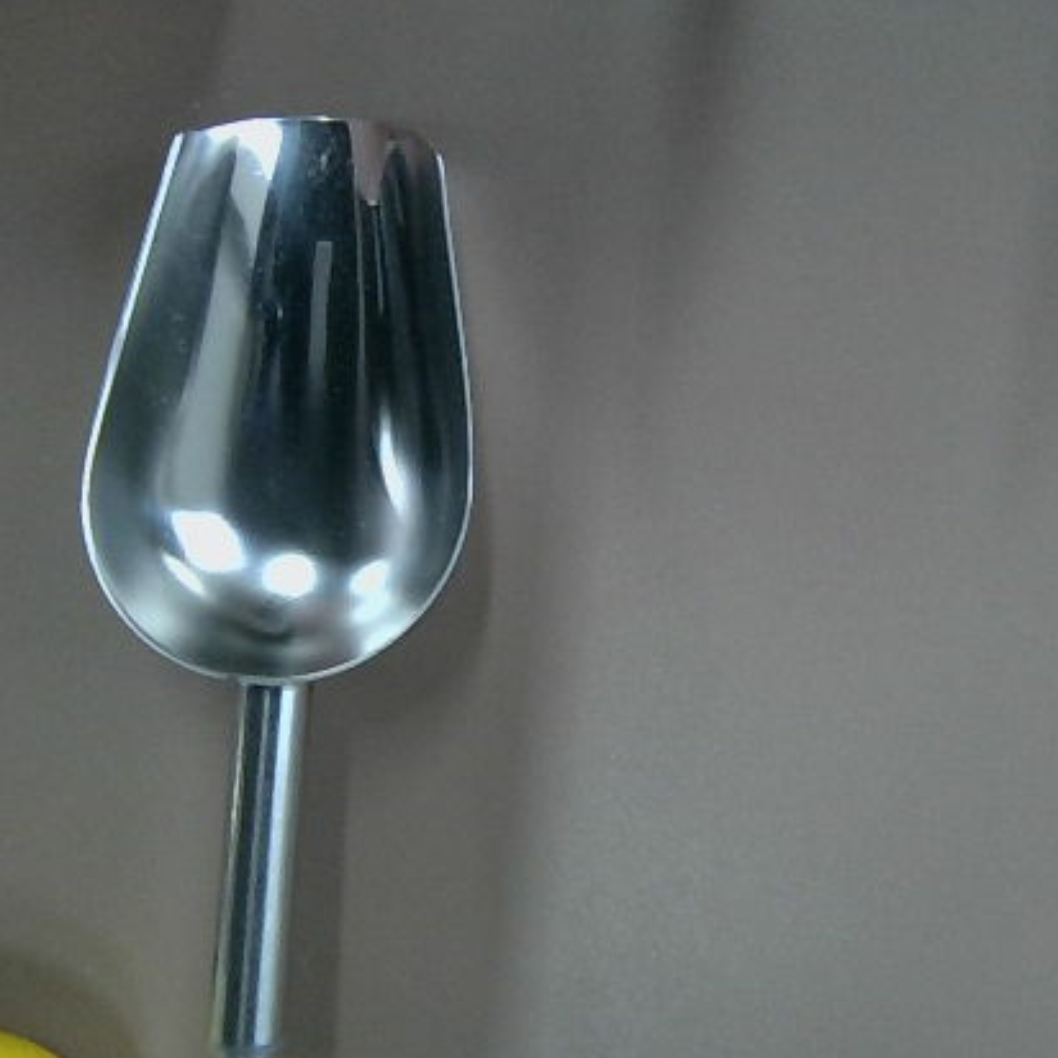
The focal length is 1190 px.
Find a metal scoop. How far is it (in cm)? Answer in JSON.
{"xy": [278, 453], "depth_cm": 29.9}
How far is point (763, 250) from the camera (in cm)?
31.6
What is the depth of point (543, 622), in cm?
33.4
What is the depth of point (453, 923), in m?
0.348
